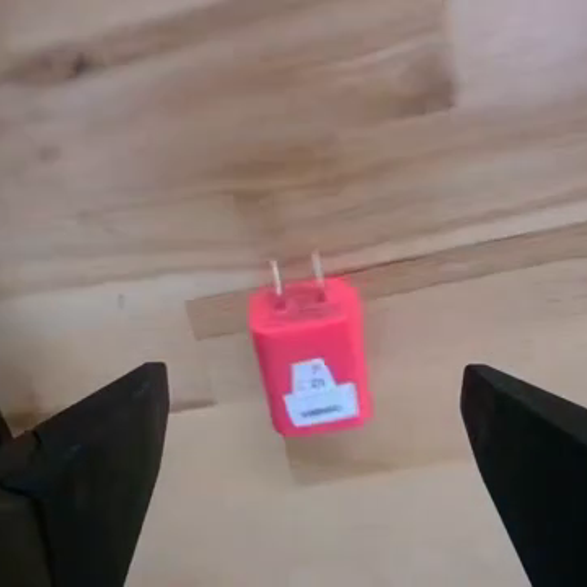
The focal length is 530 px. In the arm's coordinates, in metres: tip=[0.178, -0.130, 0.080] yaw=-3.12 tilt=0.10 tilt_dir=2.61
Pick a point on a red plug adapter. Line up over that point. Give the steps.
Red plug adapter: pixel (307, 354)
Going straight down, the gripper lands at: (274, 267)
Offset right in the picture ≈ 0.006 m
Offset up in the picture ≈ -0.015 m
Picture right, in the arm's axes = (cos(yaw), sin(yaw)) = (cos(-3.12), sin(-3.12)) = (-1.000, -0.022)
Picture up, in the arm's axes = (-sin(yaw), cos(yaw)) = (0.022, -1.000)
Move = offset right * picture right + offset up * picture up = 0.006 * (-1.000, -0.022) + (-0.015) * (0.022, -1.000) = (-0.006, 0.015) m
New position = tip + move = (0.178, -0.130) + (-0.006, 0.015) = (0.172, -0.115) m
Distance to move = sqrt((-0.006)^2 + 0.015^2) = 0.016 m
Lined up before the move (within 0.02 m)? 0.016 < 0.02, so yes
